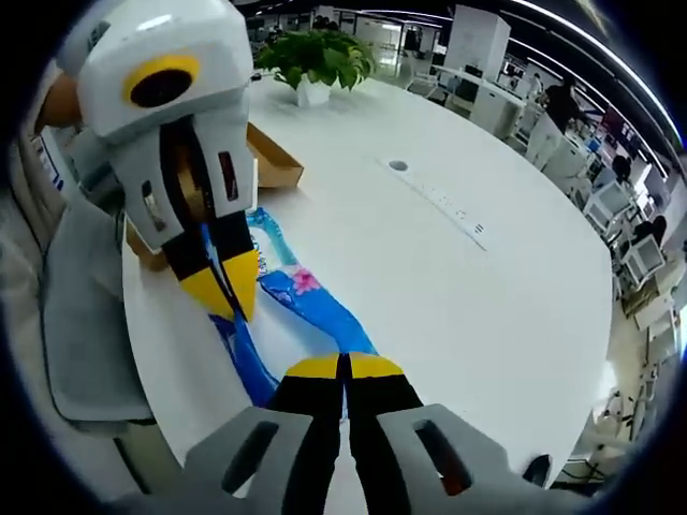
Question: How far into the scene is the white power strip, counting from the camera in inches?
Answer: I'd estimate 14.6 inches.

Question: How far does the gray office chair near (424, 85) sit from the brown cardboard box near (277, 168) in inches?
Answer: Roughly 108.2 inches.

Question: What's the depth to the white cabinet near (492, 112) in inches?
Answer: Around 76.6 inches.

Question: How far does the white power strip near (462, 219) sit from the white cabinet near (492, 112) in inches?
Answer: Just about 111.0 inches.

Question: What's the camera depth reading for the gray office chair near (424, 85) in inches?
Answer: About 79.6 inches from the camera.

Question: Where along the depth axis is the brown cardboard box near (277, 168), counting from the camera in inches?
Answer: 12.4 inches.

